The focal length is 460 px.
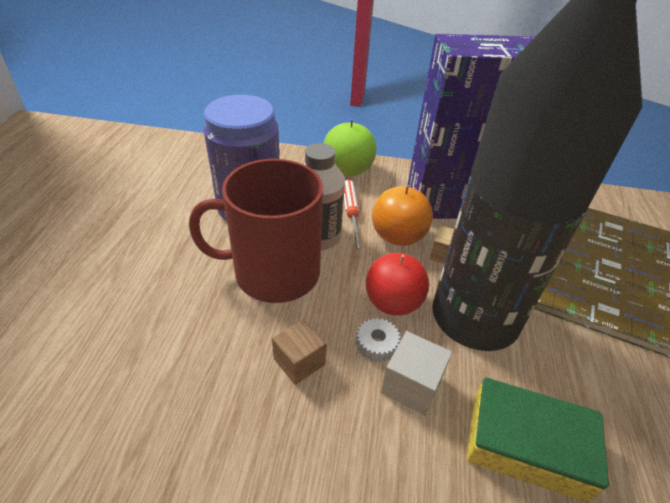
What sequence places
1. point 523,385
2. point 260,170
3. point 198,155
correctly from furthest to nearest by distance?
1. point 198,155
2. point 260,170
3. point 523,385

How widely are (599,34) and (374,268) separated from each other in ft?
0.82

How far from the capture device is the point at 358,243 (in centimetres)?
51.3

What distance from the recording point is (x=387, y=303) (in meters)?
0.42

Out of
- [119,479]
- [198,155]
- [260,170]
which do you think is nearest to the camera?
[119,479]

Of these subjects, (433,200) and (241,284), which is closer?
(241,284)

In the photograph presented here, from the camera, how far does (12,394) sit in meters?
0.38

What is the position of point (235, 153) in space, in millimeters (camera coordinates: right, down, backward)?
(-100, -98, -465)

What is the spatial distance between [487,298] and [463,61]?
0.22m

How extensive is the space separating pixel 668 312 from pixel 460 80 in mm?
309

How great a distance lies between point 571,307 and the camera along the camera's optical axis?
0.46 meters

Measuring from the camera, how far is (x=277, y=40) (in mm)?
2648

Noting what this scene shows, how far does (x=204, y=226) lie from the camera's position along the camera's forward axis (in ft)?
1.76

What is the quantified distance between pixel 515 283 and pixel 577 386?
0.12m

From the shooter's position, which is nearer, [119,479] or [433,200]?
[119,479]

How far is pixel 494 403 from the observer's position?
0.35 m

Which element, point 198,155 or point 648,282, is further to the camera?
point 198,155

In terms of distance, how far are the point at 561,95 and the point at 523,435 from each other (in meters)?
0.23

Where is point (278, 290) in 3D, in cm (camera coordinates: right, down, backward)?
(-5.5, 3.8, -44.5)

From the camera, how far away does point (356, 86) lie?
2037 mm

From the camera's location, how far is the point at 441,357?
37.2cm

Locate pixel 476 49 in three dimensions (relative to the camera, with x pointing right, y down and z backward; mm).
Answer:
(135, -194, -442)

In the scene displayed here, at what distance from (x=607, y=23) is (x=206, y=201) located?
1.060 feet
